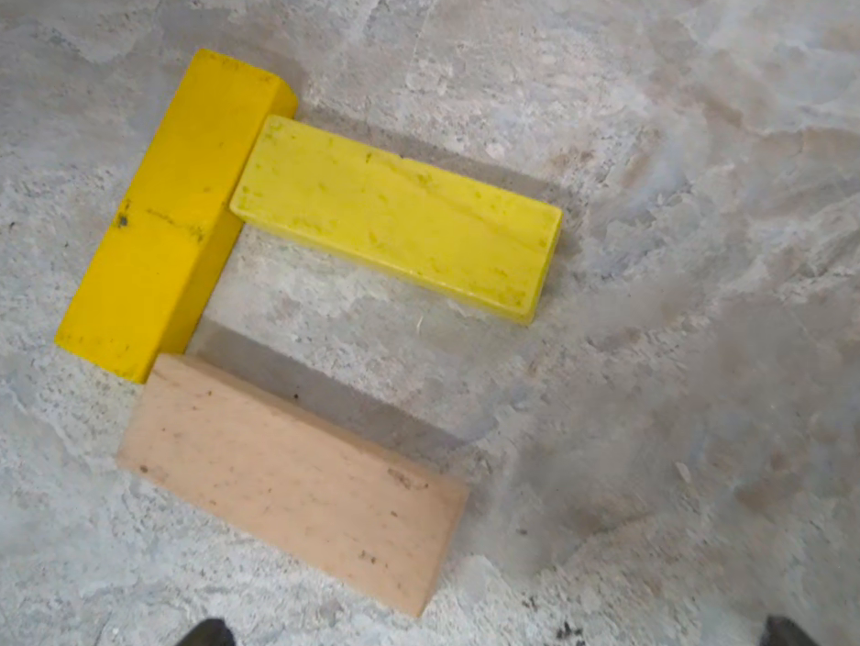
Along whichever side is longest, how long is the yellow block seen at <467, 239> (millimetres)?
About 91 mm
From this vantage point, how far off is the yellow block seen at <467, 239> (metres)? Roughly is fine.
About 0.17 m
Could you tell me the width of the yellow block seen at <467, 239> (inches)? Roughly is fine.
About 1 in
